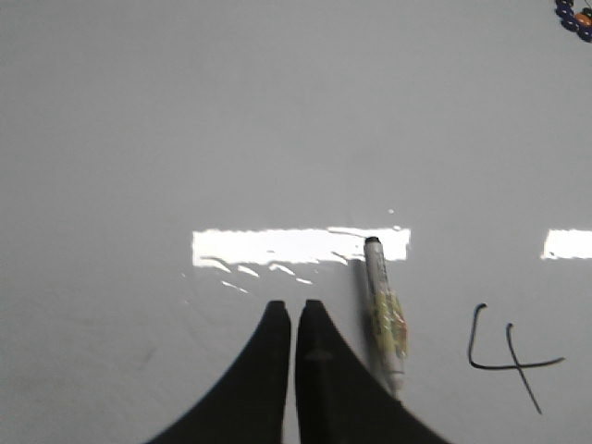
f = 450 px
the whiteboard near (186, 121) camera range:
43.4 centimeters
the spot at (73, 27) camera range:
45.9 centimeters
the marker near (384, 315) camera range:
35.3 centimeters
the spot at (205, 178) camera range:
40.7 centimeters
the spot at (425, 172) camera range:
46.3 centimeters
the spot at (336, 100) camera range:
48.8 centimeters
